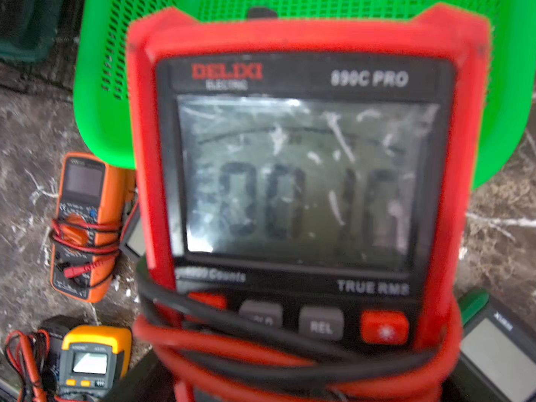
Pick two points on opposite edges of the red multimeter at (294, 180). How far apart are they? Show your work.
Real size ≈ 8.0 cm
Opposite edges: (137, 182), (471, 178)
Size in the image = √((471 − 137)² + (182 − 178)²) = 334 px
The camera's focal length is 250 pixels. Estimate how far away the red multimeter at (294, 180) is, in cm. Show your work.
Depth = focal length × real size / size in the image = 250 × 8.0 / 334 = 6.0 cm
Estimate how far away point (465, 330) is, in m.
0.222
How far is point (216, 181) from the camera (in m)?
0.065
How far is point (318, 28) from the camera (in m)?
0.054
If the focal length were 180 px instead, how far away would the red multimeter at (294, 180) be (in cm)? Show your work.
Depth = focal length × real size / size in the image = 180 × 8.0 / 334 = 4.3 cm
